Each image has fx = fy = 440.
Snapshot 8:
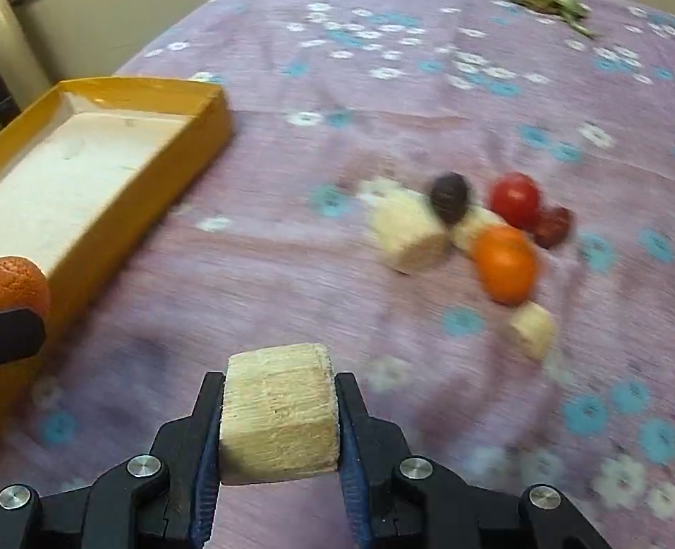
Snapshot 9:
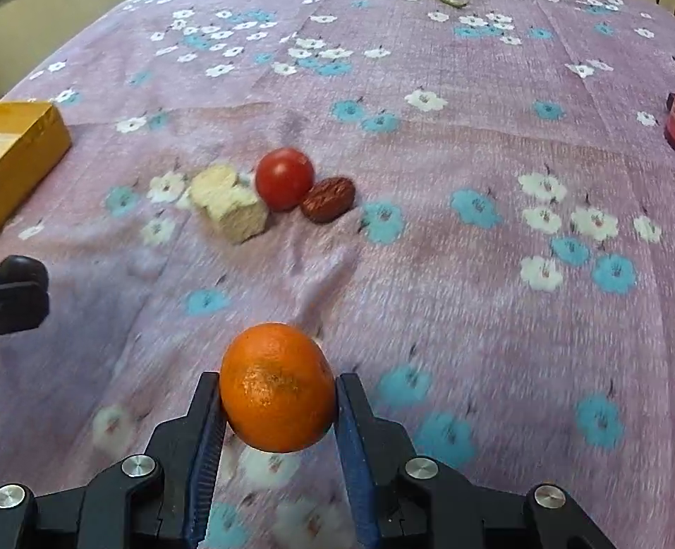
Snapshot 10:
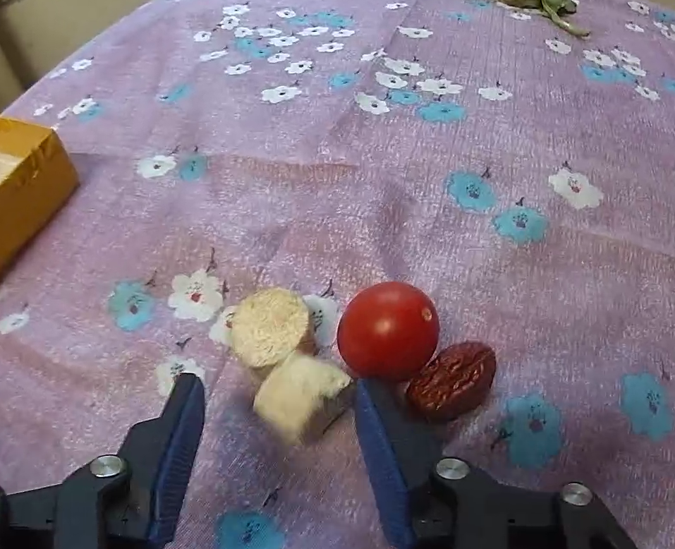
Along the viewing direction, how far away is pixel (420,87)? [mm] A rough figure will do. 243 millimeters
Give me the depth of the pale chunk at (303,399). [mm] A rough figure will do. 114 millimeters
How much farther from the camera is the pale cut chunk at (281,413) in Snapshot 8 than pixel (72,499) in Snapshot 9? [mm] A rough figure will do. 30 millimeters
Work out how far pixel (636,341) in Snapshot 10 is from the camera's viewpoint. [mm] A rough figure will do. 130 millimeters
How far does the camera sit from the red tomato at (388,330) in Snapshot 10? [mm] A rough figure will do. 119 millimeters
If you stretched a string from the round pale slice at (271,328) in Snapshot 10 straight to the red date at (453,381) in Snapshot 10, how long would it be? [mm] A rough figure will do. 58 millimeters
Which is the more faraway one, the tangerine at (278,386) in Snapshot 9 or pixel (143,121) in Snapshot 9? pixel (143,121) in Snapshot 9
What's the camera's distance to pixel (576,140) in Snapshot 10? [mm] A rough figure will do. 200 millimeters
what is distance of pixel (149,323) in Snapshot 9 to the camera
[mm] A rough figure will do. 181 millimeters
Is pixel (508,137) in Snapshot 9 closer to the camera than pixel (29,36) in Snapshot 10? yes
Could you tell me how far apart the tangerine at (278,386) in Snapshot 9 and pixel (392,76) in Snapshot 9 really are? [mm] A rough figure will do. 262 millimeters
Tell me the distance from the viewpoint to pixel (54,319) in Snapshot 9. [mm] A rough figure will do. 188 millimeters
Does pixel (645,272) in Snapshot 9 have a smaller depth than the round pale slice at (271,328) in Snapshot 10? no
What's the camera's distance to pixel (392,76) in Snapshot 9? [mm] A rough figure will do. 292 millimeters
